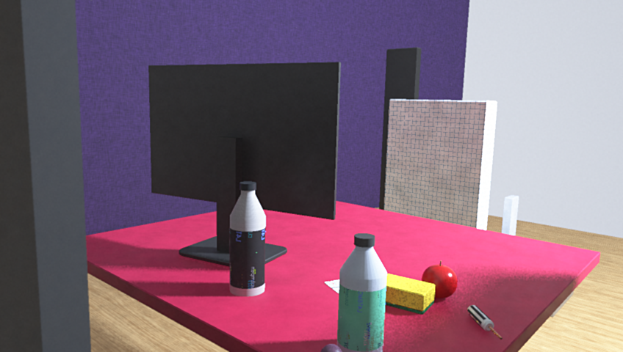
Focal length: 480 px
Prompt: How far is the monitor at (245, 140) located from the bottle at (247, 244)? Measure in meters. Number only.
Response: 0.296

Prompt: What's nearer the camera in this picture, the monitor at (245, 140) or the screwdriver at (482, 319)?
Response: screwdriver

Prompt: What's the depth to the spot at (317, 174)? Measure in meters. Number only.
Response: 1.013

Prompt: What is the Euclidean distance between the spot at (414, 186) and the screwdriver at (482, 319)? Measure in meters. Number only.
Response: 1.323

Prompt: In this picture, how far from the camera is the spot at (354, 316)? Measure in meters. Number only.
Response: 0.672

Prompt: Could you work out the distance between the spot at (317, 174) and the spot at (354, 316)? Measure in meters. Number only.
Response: 0.399

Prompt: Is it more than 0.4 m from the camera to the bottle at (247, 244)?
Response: yes

